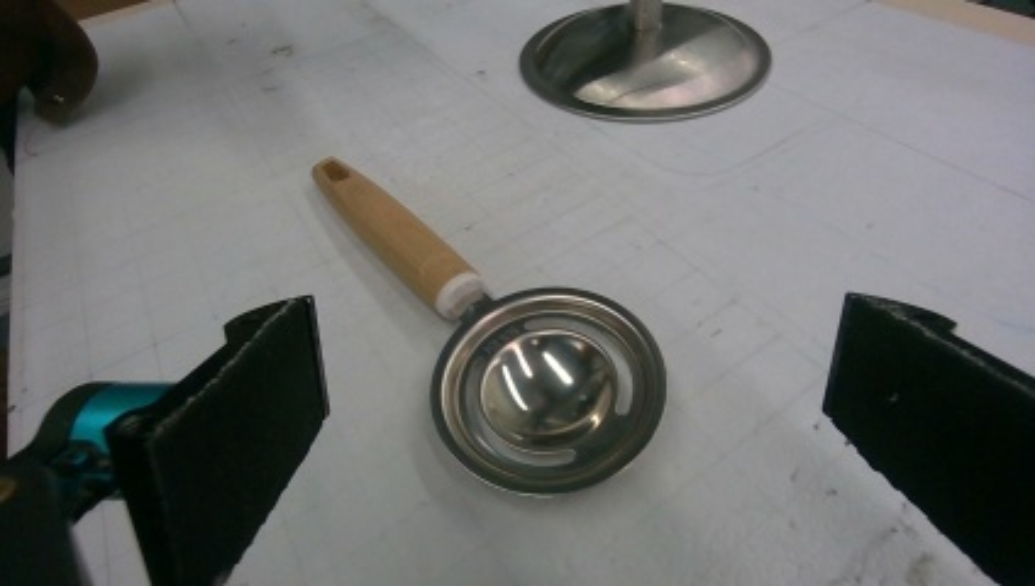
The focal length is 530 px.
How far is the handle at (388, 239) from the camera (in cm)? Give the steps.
Real size ≈ 2.1 cm
Endpoints: (375, 253), (413, 215)
Size in pixels = √((413 − 375)² + (253 − 215)²) = 54 px
Distance from the camera = focal length × real size ÷ size in pixels = 530 × 2.1 ÷ 54 = 20.6 cm
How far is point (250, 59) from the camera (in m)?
0.367
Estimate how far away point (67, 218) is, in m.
0.266
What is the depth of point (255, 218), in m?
0.249
